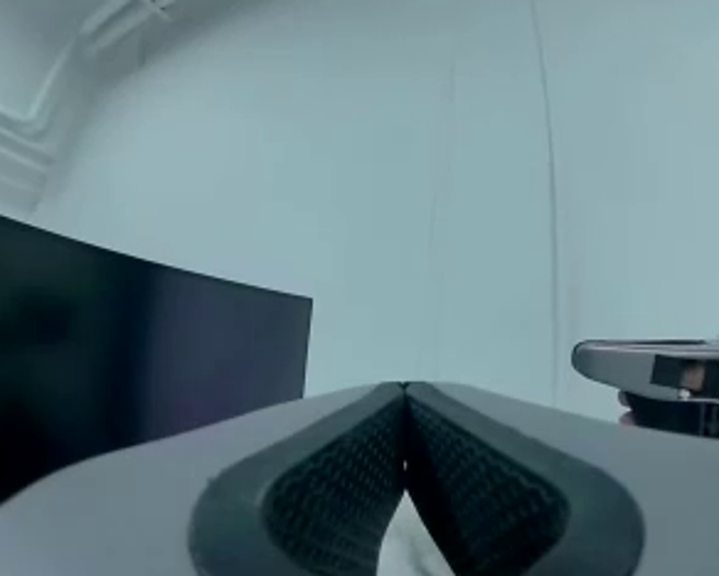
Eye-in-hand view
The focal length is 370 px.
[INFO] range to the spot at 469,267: 36in
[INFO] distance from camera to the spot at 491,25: 37in
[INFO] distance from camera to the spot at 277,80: 56in
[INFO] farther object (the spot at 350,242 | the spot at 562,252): the spot at 350,242
